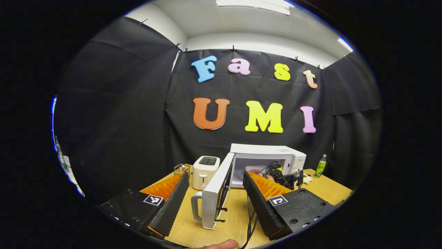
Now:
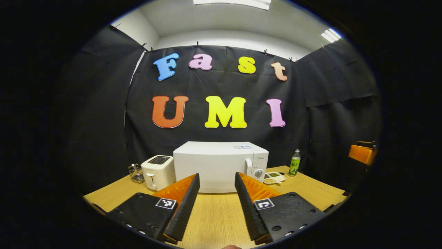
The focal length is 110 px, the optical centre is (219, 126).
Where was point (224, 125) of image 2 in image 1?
[263, 129]
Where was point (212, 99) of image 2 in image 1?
[252, 104]
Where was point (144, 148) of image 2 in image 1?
[183, 148]
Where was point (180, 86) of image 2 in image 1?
[220, 89]
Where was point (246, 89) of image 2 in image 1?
[283, 96]
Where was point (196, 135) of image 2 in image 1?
[236, 138]
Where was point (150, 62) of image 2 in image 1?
[186, 62]
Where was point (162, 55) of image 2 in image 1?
[198, 56]
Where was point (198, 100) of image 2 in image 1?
[239, 104]
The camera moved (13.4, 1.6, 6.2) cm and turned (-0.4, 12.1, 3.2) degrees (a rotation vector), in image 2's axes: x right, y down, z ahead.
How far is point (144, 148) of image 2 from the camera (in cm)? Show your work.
Match in image 1: (183, 148)
Lens distortion: too large to triangulate
Depth by eye: about 73.6 cm
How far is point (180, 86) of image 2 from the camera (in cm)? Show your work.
Match in image 1: (220, 89)
Lens distortion: too large to triangulate
Depth by eye: about 81.6 cm
